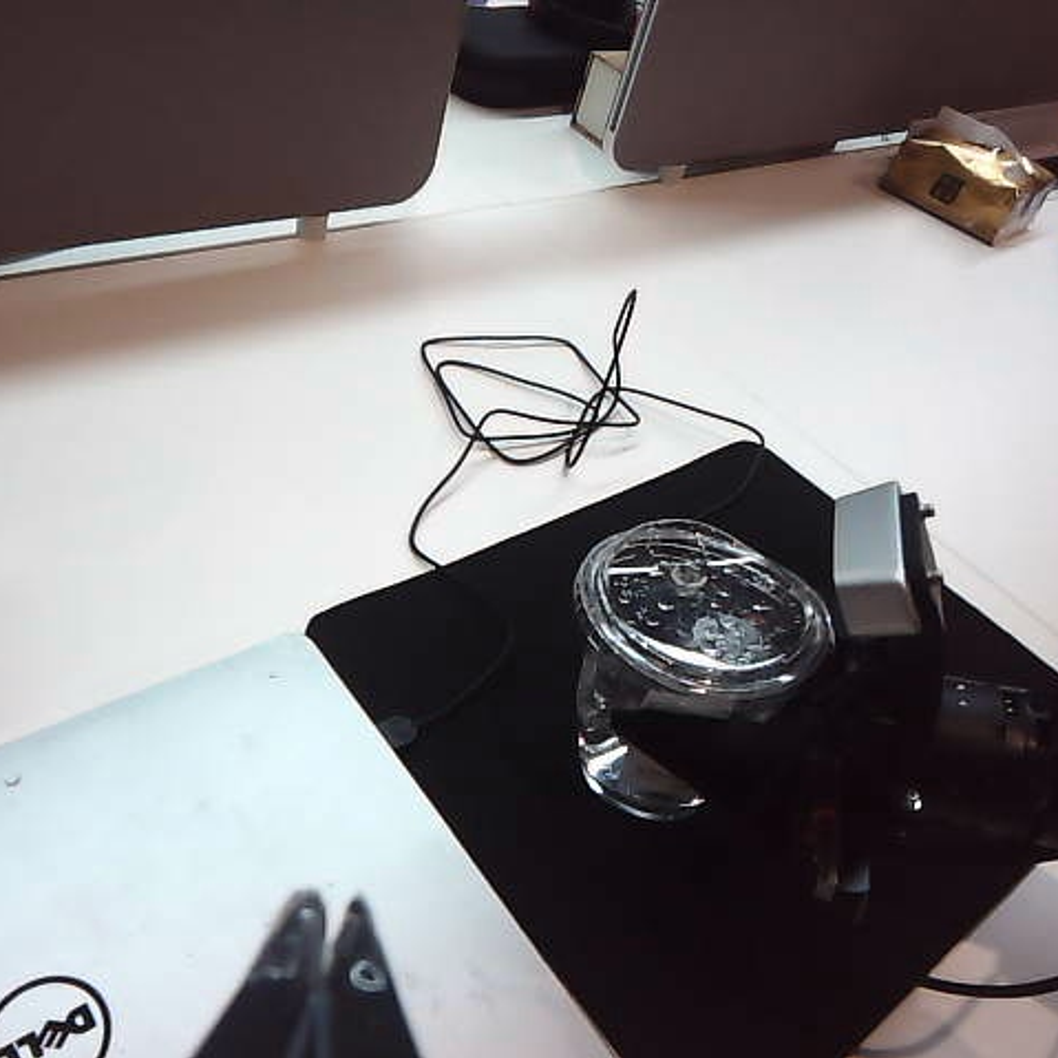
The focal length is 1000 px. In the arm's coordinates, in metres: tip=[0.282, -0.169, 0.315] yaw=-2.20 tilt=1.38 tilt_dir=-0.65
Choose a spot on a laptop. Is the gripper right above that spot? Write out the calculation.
Laptop: at (38, 864)
Spot straight below the gripper: below the picture
Error right in the picture ≈ -0.102 m
Error up in the picture ≈ 0.157 m
Picture right, in the arm's axes = (cos(yaw), sin(yaw)) = (cos(-2.20), sin(-2.20)) = (-0.589, -0.808)
Picture up, in the arm's axes = (-sin(yaw), cos(yaw)) = (0.808, -0.589)
Move = error right * picture right + error up * picture up = -0.102 * (-0.589, -0.808) + 0.157 * (0.808, -0.589) = (0.187, -0.010) m
Target = tip + move = (0.282, -0.169) + (0.187, -0.010) = (0.469, -0.179) m
Length of the move = sqrt(0.187^2 + (-0.010)^2) = 0.187 m
Lined up (within 0.02 m)? 0.187 >= 0.02, so no
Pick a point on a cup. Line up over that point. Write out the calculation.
Cup: at (703, 621)
Spot straight below the gripper: below the picture
Error right in the picture ≈ 0.135 m
Error up in the picture ≈ 0.228 m
Picture right, in the arm's axes = (cos(yaw), sin(yaw)) = (cos(-2.20), sin(-2.20)) = (-0.589, -0.808)
Picture up, in the arm's axes = (-sin(yaw), cos(yaw)) = (0.808, -0.589)
Move = error right * picture right + error up * picture up = 0.135 * (-0.589, -0.808) + 0.228 * (0.808, -0.589) = (0.105, -0.243) m
Target = tip + move = (0.282, -0.169) + (0.105, -0.243) = (0.387, -0.412) m
Length of the move = sqrt(0.105^2 + (-0.243)^2) = 0.265 m
Lined up already (within 0.02 m)? 0.265 >= 0.02, so no
